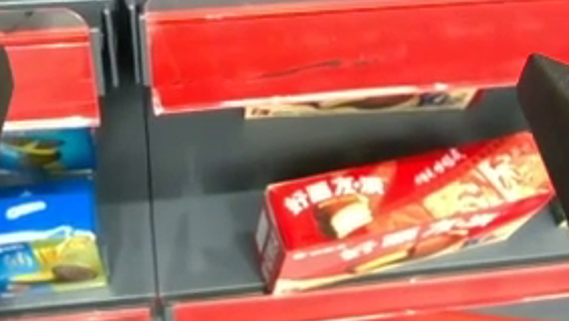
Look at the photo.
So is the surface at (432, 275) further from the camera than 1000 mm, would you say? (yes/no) No.
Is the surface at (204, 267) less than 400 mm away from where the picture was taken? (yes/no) No.
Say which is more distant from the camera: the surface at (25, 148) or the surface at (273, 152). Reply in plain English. The surface at (273, 152) sits farther back.
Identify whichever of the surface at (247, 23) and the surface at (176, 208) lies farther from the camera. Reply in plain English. the surface at (176, 208)
